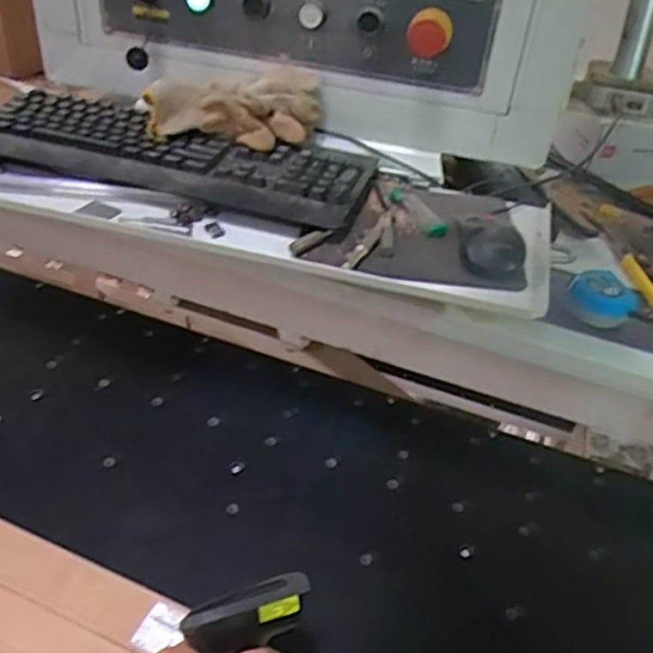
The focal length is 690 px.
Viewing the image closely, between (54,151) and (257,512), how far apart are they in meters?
0.45

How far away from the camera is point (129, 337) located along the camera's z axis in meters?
0.85

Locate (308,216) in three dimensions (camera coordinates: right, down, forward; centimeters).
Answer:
(-1.7, -10.4, 64.5)

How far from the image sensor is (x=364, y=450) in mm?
744

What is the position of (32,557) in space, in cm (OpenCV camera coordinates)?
(-26.0, 20.4, 60.6)

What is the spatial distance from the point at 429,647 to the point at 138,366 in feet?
1.45

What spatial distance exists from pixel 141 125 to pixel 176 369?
275 millimetres

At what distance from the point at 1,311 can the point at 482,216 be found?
2.020ft

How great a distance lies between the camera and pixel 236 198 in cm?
65.7

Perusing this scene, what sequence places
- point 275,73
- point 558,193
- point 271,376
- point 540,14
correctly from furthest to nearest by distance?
point 558,193 > point 271,376 > point 275,73 > point 540,14

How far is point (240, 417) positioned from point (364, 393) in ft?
0.49

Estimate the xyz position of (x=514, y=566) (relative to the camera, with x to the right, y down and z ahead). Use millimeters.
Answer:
(180, 230, 656)

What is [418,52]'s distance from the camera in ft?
2.28

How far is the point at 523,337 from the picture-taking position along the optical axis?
2.292 feet

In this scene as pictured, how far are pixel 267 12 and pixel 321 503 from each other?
50.7cm

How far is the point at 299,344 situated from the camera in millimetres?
1163

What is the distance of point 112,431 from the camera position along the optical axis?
736 millimetres

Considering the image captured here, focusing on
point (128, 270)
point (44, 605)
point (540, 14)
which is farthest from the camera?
point (128, 270)

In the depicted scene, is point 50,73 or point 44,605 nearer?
point 44,605

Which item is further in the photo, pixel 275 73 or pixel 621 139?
pixel 621 139

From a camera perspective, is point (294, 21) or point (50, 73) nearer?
point (294, 21)

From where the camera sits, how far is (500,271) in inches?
24.87

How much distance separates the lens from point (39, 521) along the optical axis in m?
0.66
